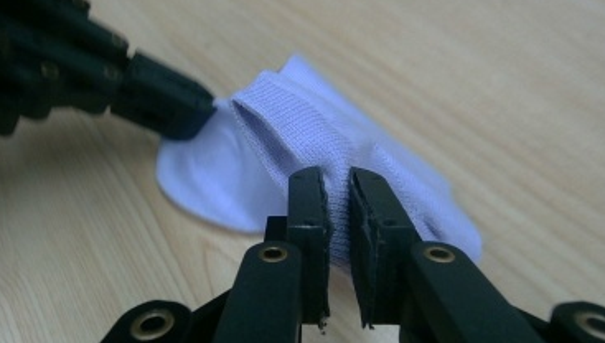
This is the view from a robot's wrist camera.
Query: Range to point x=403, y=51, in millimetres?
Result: 207 millimetres.
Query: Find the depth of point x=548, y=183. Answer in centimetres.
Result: Depth: 15.4 centimetres.
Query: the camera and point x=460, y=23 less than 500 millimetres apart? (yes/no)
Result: Yes
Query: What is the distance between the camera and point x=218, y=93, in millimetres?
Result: That's 199 millimetres.
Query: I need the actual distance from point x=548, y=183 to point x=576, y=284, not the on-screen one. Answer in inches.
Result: Close to 1.7 inches.
